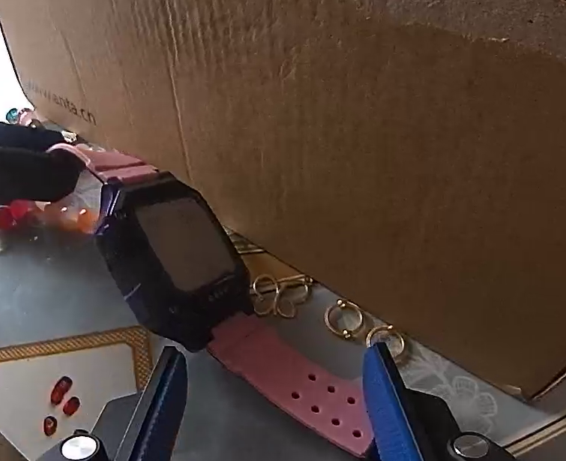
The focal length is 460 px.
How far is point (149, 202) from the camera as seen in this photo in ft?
0.391

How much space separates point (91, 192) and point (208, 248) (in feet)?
0.281

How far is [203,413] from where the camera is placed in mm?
125

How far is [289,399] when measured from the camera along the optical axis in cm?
11.6

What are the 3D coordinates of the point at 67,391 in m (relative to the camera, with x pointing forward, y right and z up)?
(0.123, -0.066, -0.048)

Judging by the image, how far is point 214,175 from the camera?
0.464 ft

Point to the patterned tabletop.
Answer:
(87, 295)

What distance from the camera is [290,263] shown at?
5.98 inches

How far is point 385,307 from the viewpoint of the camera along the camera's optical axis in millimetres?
134

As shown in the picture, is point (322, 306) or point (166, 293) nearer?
point (166, 293)

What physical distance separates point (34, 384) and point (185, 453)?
5.3 centimetres

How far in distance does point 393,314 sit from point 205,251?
59mm

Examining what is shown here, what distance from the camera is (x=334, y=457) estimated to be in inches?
4.60

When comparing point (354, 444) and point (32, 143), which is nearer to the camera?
point (354, 444)

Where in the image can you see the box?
(417, 167)

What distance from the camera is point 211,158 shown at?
0.136m

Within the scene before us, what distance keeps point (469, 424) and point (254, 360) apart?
6.9cm

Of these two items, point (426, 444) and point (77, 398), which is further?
point (77, 398)

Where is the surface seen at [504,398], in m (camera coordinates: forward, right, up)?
(0.128, 0.071, -0.053)
